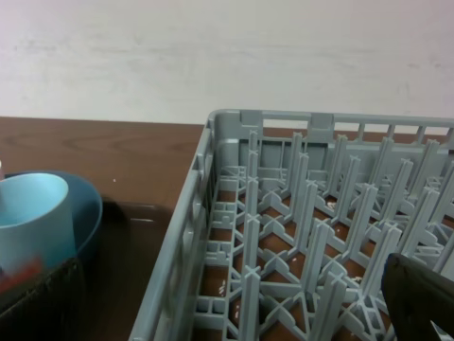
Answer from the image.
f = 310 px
distance from fingertips to the light blue cup? In meters, please. Answer in JSON.
Answer:
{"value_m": 0.205}
